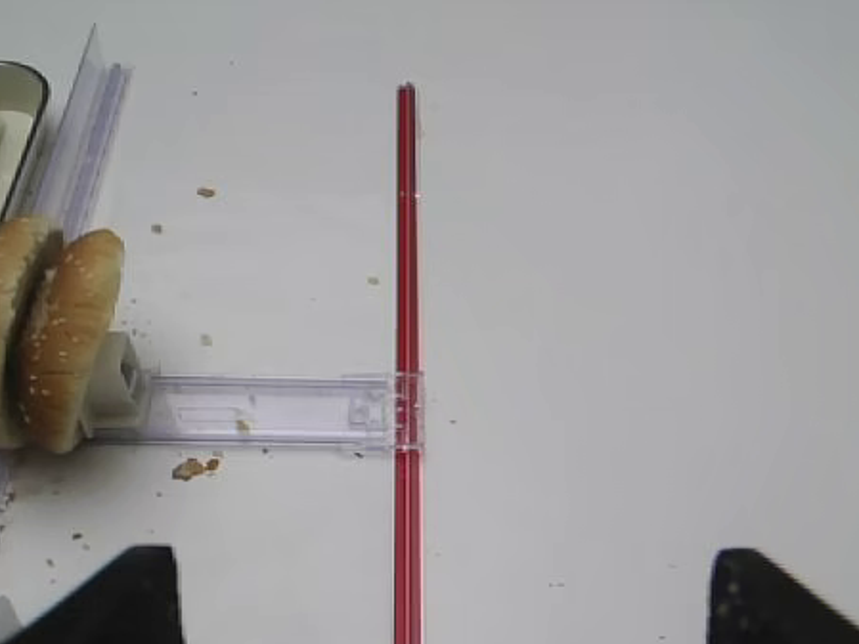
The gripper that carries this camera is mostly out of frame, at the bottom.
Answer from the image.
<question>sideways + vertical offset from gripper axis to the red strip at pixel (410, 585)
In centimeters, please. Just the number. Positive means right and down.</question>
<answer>(-1.3, 13.8)</answer>
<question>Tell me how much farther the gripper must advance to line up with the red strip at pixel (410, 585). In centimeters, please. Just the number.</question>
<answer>20.3</answer>
